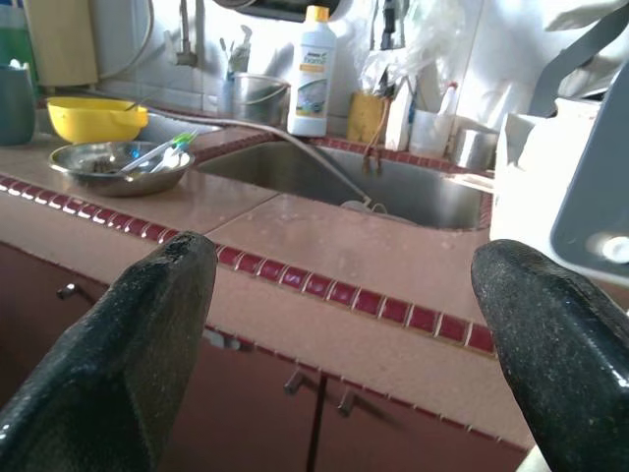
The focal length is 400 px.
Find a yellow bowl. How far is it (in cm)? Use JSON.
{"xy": [82, 120], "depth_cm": 47.8}
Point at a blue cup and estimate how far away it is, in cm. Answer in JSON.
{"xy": [12, 102], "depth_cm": 49.4}
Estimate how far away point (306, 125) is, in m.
0.765
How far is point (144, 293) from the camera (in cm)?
6.6
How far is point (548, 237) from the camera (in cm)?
24.1
